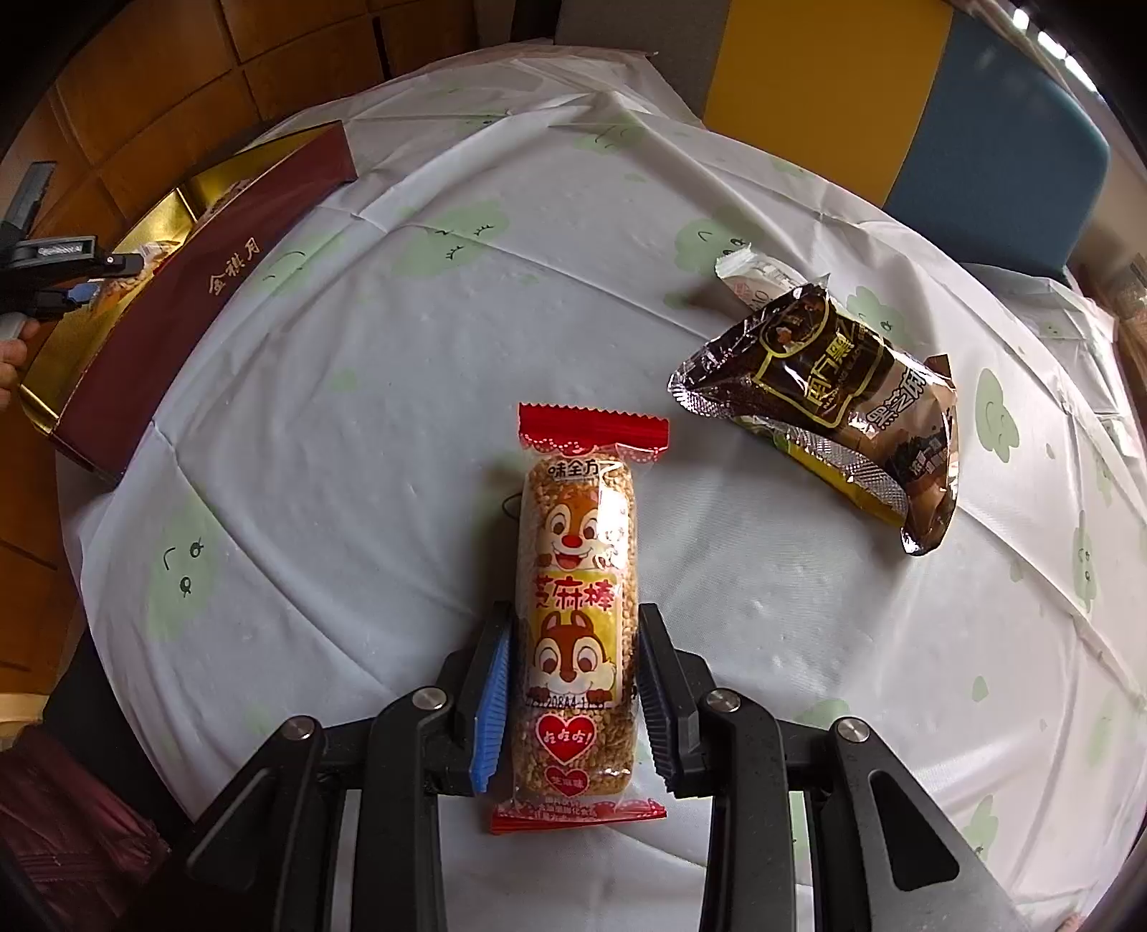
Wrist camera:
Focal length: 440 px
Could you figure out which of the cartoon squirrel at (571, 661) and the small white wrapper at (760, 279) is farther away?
The small white wrapper.
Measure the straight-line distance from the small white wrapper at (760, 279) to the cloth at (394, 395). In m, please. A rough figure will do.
0.16 metres.
